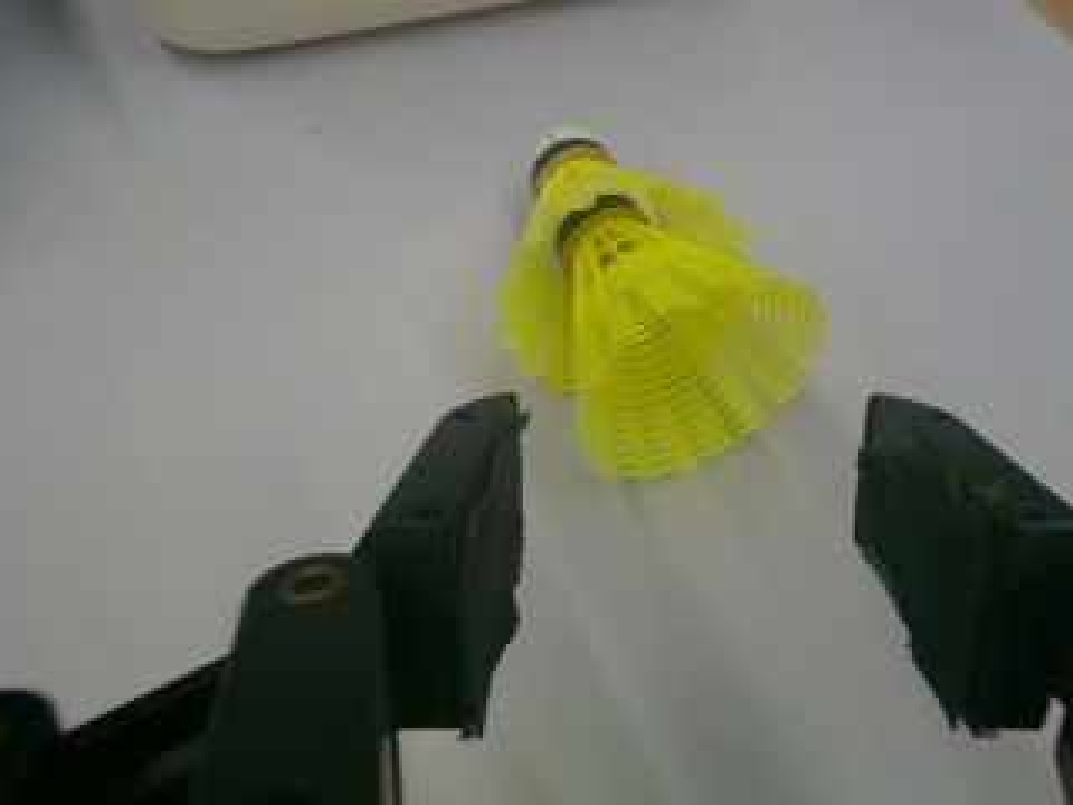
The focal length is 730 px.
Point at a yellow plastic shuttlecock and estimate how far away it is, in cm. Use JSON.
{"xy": [652, 327], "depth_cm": 17.3}
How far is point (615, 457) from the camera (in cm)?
18.9
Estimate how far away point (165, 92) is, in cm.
24.2
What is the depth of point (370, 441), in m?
0.19
